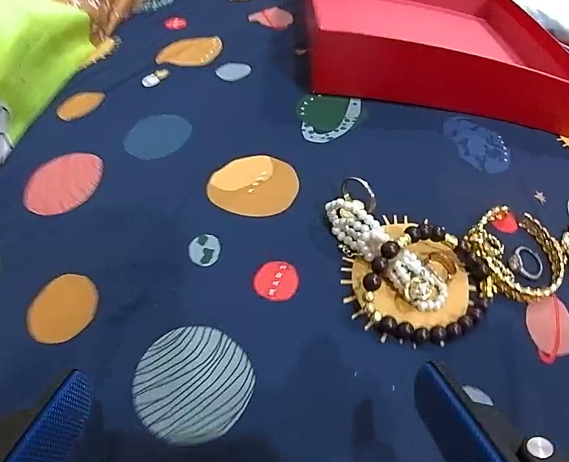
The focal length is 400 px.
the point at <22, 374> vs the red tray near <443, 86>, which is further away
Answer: the red tray near <443, 86>
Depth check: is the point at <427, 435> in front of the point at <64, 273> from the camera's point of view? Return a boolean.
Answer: true
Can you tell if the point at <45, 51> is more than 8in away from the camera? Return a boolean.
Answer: true
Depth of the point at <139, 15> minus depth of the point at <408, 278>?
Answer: 6.9in
